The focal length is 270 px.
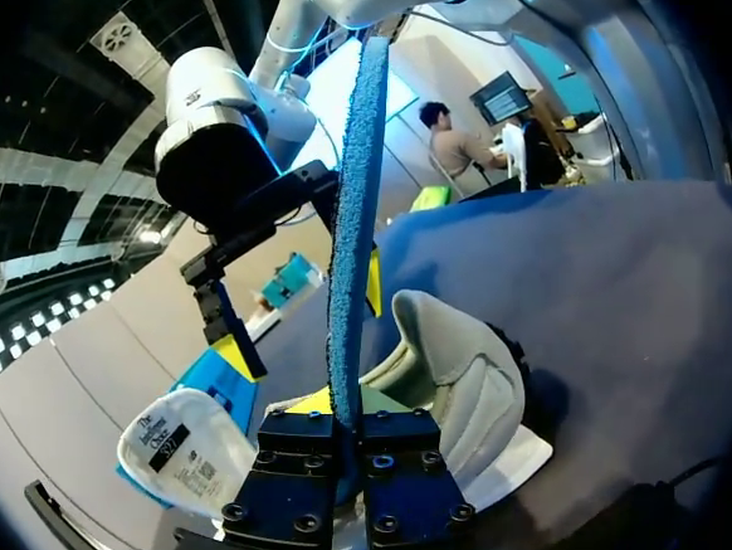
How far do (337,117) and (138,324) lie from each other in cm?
237.3

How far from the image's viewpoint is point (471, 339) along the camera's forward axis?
0.10 m

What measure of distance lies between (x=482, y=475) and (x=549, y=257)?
22.9 centimetres

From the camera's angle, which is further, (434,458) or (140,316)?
(140,316)

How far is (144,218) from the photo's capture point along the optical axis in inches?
221.82

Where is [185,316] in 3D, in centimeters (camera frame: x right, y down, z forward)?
(-170.9, 38.6, 209.0)

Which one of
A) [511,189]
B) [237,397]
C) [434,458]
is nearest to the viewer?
[434,458]

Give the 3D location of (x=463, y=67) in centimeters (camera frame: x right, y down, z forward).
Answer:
(100.6, -206.7, 192.2)

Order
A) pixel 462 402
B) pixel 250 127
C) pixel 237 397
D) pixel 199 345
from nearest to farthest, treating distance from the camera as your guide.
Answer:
pixel 462 402 → pixel 250 127 → pixel 237 397 → pixel 199 345

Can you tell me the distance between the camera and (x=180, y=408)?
11.2cm

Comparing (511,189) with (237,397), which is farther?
(511,189)

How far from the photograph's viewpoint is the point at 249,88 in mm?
199

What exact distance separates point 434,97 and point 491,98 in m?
0.52

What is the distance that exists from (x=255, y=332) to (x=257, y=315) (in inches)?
9.06

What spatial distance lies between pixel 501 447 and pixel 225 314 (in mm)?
181

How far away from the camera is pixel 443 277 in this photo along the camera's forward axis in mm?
380

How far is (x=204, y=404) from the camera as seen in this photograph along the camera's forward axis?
0.403 feet

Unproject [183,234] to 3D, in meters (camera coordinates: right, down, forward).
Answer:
(-1.730, -0.400, 2.082)

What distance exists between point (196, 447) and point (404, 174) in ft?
7.13

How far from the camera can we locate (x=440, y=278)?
0.38 m

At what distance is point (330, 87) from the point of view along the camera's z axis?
1.47 metres

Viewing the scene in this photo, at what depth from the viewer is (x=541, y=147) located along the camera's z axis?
1727 mm

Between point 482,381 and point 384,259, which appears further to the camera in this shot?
point 384,259
